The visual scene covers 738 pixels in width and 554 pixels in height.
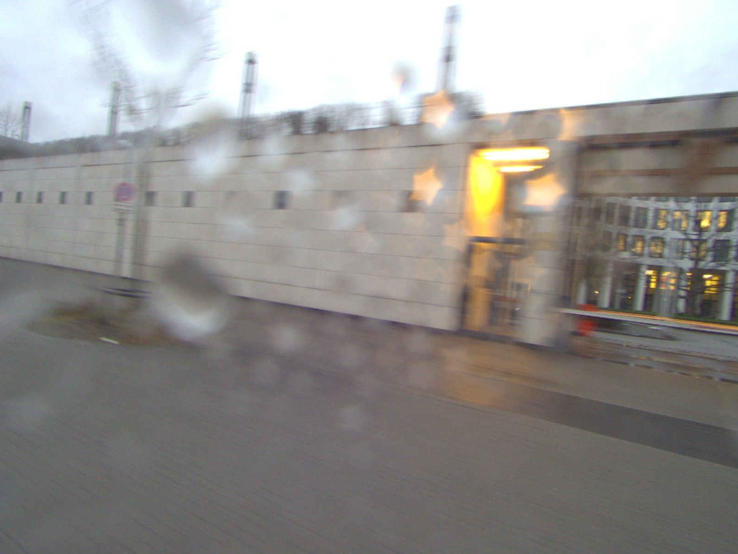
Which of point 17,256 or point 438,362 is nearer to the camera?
point 438,362

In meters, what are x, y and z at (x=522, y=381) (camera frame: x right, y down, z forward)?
(2.42, 1.59, 7.24)

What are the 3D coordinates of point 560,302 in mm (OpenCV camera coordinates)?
(4511, 587, 10870)

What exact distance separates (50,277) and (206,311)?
360 inches

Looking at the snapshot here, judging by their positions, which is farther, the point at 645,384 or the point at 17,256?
the point at 17,256

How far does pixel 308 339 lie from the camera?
9.08 meters

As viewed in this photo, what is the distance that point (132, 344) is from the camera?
6.85 metres

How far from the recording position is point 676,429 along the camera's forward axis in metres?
5.42

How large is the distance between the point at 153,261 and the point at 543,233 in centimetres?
1510

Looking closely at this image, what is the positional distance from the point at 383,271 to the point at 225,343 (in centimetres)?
643

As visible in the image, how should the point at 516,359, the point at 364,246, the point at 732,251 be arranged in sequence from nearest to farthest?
the point at 516,359, the point at 364,246, the point at 732,251

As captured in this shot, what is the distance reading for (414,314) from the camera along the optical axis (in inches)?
498

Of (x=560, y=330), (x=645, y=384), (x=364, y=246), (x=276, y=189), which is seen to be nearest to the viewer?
(x=645, y=384)

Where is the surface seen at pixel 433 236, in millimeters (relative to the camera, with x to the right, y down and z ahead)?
(1742, -1061, 12519)

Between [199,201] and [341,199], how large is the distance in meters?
6.57

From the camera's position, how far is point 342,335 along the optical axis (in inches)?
389

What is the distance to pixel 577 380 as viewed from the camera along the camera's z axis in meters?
7.70

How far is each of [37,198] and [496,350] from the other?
25297 mm

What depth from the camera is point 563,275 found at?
36.2 ft

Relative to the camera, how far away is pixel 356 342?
361 inches

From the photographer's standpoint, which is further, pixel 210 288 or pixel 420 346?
pixel 210 288

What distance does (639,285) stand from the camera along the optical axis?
68731 mm

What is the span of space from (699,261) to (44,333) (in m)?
58.6
